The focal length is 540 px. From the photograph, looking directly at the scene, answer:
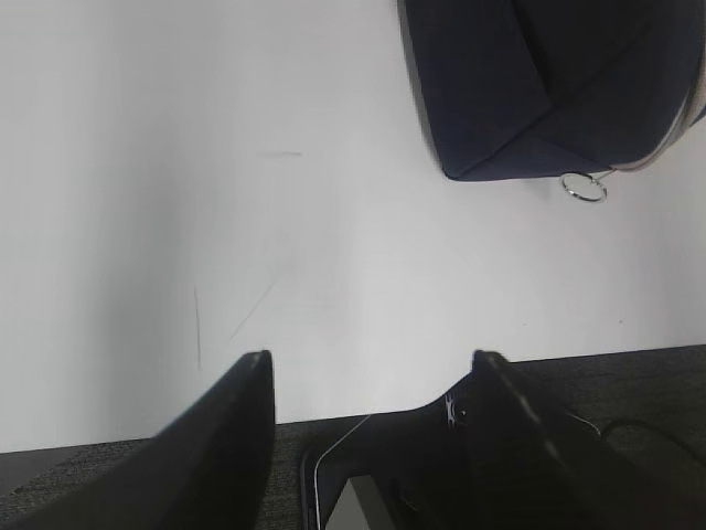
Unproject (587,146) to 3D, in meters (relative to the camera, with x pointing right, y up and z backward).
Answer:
(0.122, 0.052, -0.284)

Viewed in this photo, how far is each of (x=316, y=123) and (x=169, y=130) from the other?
0.325ft

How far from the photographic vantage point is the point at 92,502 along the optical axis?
0.066m

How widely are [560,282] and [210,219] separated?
0.812 feet

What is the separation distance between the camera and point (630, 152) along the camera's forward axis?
0.270 m

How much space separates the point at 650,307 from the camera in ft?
1.282

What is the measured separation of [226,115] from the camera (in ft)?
1.226

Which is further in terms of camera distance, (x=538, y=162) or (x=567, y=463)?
(x=538, y=162)

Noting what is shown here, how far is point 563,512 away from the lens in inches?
2.74

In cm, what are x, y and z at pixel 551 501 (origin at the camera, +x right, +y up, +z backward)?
(2.7, -3.4, -7.4)

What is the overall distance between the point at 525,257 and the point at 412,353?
0.106m

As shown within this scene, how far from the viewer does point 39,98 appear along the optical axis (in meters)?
0.360

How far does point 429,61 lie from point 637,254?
20.3 centimetres

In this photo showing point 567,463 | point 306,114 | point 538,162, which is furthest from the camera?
point 306,114

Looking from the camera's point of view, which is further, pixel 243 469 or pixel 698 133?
pixel 698 133

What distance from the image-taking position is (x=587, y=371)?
46.31 inches

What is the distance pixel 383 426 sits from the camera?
0.978 meters

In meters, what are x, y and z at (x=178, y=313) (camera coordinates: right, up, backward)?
(-0.113, -0.043, -0.353)

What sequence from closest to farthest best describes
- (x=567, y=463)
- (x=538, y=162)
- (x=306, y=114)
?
(x=567, y=463), (x=538, y=162), (x=306, y=114)

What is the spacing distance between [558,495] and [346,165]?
32.2cm

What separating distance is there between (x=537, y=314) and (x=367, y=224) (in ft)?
0.441

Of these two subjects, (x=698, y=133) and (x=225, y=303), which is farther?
(x=698, y=133)

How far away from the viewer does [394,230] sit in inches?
14.84
